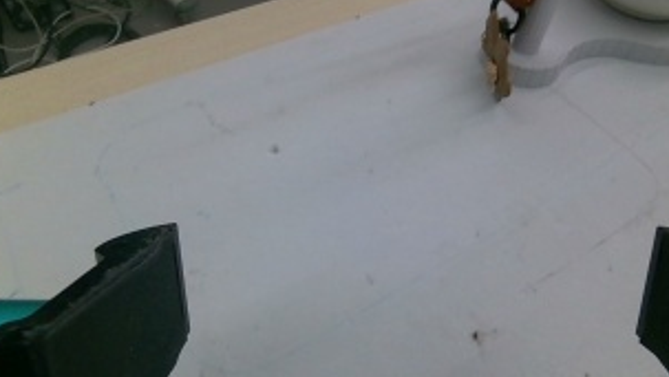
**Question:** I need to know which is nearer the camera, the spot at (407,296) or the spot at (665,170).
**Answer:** spot at (407,296)

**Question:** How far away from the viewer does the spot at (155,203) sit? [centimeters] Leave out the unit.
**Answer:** 26.5

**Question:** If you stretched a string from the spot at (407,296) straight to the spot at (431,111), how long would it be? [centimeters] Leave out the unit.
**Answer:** 13.5

